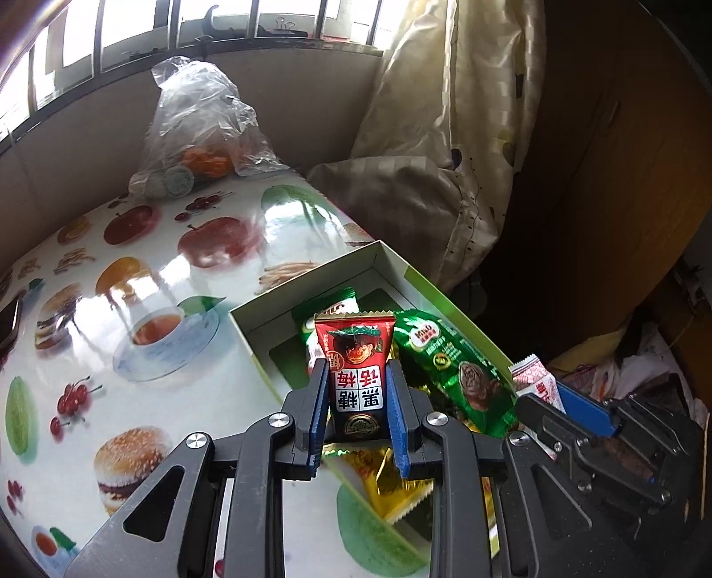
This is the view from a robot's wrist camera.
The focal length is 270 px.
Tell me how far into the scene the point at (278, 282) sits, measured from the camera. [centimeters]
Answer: 24.5cm
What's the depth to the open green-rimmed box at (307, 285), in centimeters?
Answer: 21.7cm
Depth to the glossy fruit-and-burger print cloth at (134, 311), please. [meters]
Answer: 0.196m
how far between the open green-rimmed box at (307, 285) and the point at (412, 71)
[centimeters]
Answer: 55.0cm
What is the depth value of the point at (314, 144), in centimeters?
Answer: 52.3cm
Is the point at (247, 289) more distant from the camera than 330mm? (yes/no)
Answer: no
